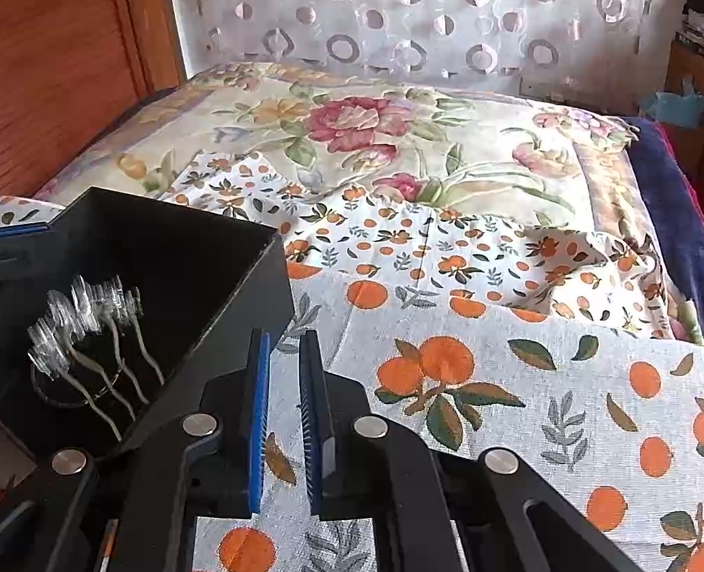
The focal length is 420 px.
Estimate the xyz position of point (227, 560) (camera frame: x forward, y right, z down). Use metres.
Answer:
(0.129, -0.041, 0.105)

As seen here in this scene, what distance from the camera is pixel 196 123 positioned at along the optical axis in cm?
93.0

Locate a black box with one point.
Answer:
(232,285)

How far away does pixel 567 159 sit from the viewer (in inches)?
33.20

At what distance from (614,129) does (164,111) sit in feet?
4.106

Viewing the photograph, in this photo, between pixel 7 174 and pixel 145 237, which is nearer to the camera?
pixel 145 237

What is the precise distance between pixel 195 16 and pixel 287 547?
231.7 cm

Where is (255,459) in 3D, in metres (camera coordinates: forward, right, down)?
(0.076, -0.018, 0.034)

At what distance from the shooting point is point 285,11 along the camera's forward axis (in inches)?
65.62

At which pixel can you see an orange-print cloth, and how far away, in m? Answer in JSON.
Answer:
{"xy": [526, 394], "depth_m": 0.176}

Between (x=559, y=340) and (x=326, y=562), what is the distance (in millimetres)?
146

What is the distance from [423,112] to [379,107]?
0.115m

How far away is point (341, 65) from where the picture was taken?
5.968 ft

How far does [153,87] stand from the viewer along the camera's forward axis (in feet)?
3.689

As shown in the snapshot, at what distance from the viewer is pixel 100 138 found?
3.031 ft

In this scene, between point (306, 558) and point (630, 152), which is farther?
point (630, 152)

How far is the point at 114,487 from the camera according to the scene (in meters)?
0.064

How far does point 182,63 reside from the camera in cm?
193.1

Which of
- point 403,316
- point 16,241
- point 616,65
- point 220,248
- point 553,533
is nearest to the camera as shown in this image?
point 553,533
